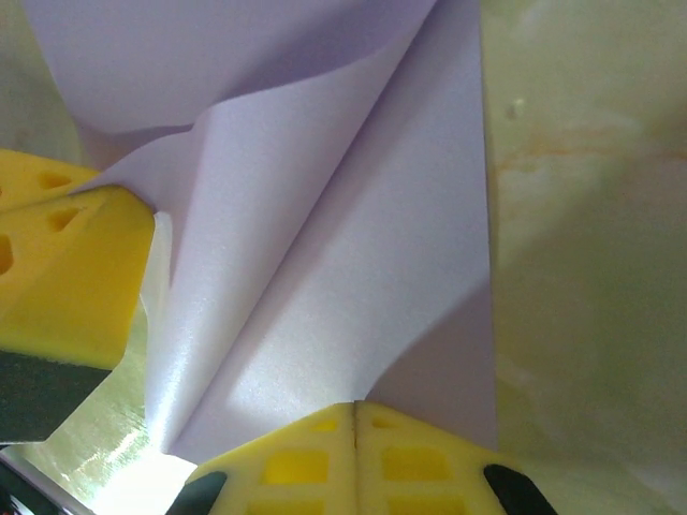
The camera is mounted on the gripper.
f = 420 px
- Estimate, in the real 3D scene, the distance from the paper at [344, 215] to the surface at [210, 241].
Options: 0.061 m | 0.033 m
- 0.033 m
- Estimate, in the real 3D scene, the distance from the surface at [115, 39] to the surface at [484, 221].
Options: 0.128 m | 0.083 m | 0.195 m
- 0.083 m
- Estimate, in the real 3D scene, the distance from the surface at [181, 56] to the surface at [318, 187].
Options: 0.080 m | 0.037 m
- 0.037 m
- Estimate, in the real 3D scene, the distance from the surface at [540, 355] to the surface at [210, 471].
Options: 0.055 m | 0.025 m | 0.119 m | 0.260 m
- 0.055 m
